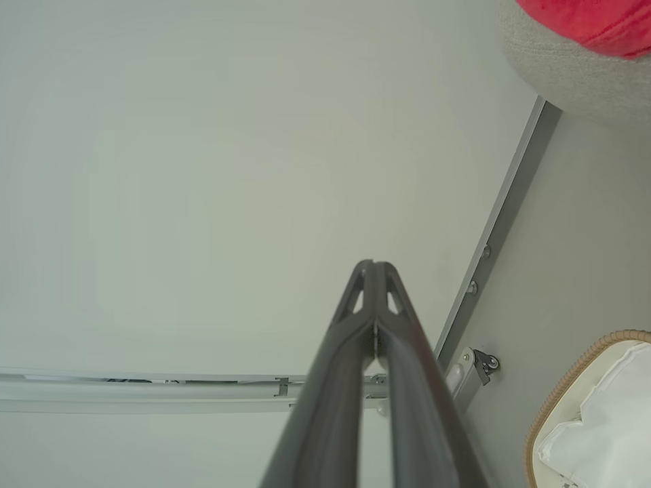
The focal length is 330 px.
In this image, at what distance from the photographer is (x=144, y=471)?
0.658 metres

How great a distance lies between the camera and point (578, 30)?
163 millimetres

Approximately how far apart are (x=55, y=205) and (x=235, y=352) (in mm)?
476

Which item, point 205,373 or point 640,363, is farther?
point 205,373

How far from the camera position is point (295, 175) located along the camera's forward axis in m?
0.627

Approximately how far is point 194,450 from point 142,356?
26.4 centimetres

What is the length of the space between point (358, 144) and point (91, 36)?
0.432 m

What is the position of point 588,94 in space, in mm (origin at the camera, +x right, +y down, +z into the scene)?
(188, -108, 215)

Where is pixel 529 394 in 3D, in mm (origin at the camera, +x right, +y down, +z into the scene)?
(406, 301, 618)

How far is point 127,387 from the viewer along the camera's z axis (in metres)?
0.808

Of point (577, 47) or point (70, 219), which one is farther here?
point (70, 219)

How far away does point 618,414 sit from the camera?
14.18 inches

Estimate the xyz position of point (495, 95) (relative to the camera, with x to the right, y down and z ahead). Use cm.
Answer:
(30.3, -26.7, 56.1)

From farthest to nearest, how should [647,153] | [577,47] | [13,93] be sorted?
[13,93], [647,153], [577,47]

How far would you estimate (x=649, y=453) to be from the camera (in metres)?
0.336

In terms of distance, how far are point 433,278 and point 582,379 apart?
411 millimetres

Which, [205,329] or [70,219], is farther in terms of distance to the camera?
[205,329]

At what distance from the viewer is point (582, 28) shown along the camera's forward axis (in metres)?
0.161

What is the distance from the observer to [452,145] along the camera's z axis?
60.5cm

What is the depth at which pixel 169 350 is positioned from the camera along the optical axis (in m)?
0.825

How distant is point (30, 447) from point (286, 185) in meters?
0.703

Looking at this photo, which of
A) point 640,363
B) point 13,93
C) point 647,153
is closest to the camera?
point 640,363

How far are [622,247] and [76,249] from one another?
0.949 meters
